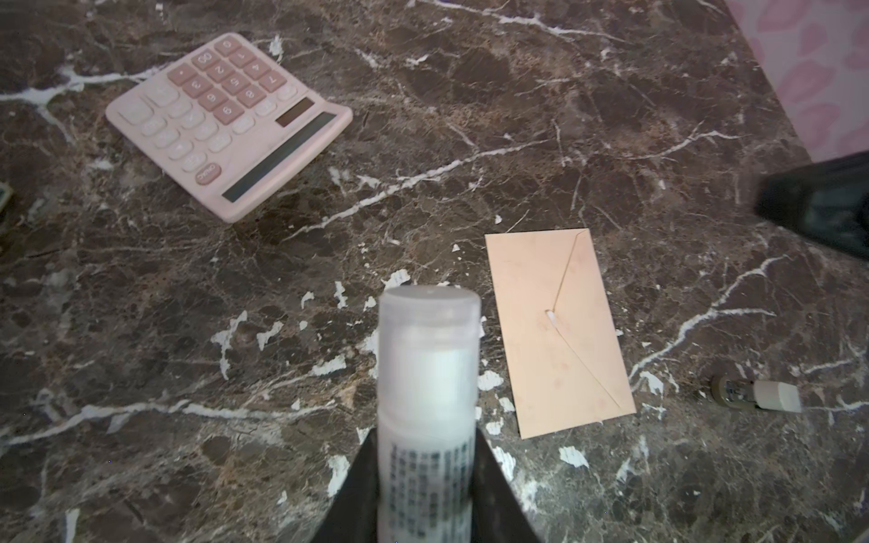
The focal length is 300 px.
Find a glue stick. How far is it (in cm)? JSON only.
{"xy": [426, 376], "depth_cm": 6.7}
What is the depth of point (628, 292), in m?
0.30
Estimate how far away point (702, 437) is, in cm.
27.9
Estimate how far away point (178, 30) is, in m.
0.26
